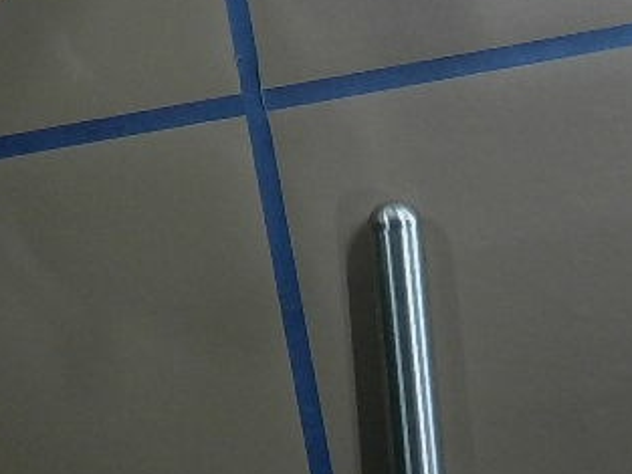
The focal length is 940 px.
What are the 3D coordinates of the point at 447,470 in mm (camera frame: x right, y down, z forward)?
(59, 104, 425)

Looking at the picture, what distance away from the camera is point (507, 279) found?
1.367ft

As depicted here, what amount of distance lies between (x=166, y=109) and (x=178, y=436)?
14.6 cm

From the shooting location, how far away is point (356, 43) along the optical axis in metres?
0.41

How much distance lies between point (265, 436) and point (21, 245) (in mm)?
138

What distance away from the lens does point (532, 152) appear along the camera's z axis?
41.2 centimetres

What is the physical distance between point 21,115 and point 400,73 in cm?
16.9

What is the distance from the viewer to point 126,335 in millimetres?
427

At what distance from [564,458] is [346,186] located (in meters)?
0.16

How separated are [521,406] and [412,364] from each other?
5.6 centimetres

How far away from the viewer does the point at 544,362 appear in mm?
419

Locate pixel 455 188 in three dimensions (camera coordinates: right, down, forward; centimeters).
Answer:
(6.2, -2.2, 41.5)

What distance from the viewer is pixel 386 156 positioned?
415mm

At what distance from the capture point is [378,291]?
1.348 ft

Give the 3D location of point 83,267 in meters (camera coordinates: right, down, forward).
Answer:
(-0.103, 0.013, 0.426)

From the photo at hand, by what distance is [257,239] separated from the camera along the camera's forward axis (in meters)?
0.42

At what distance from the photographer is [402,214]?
402 mm

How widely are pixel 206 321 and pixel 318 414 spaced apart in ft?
0.21
